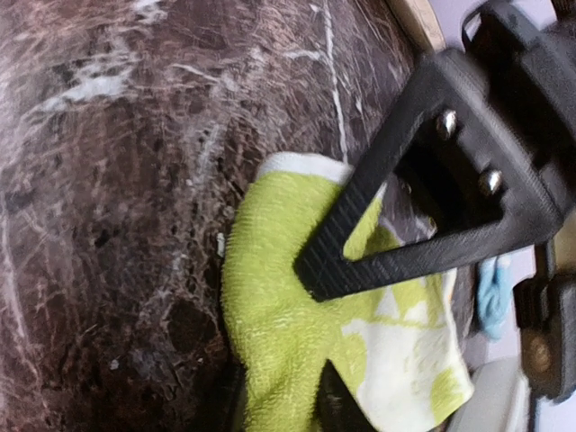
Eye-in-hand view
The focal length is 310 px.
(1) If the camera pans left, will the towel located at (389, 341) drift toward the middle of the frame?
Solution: no
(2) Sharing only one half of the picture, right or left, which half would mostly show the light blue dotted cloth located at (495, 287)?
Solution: right
